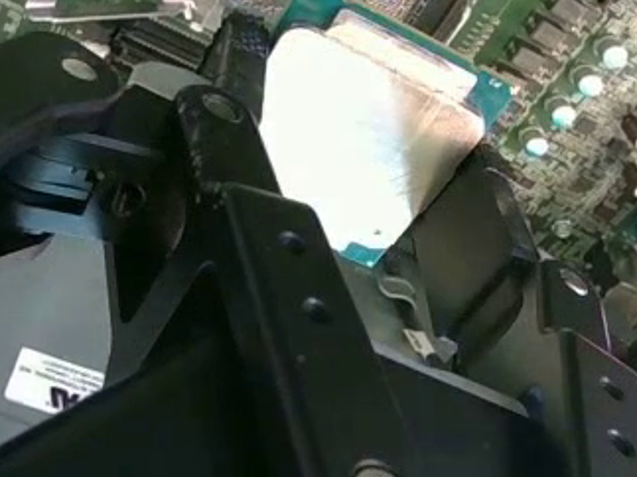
From the camera, how far is pixel column 586, row 412? I need it in cm. Answer: 8.9 cm.
Out of pixel column 352, row 211 and pixel column 105, row 168, which is closer in? Answer: Pixel column 105, row 168.
Report the point-to-point distance between pixel column 586, row 412 and pixel column 606, row 119. I need it in cm. Answer: 20.9 cm.
What's the camera depth reading for pixel column 133, row 178? I need it in cm. Answer: 10.6 cm.
Which is nearer to us in this shot, pixel column 235, row 89 or pixel column 606, row 119? Answer: Pixel column 235, row 89.
Estimate the true distance between pixel column 105, row 168 and pixel column 352, row 211. I need it in cm. Answer: 6.3 cm.
What's the z-distance of pixel column 355, row 129 from the camera? I need it in cm. Answer: 14.1 cm.
What is the Euclidean distance between pixel column 235, row 89 and pixel column 133, row 178? I need it in cm. Answer: 2.5 cm.
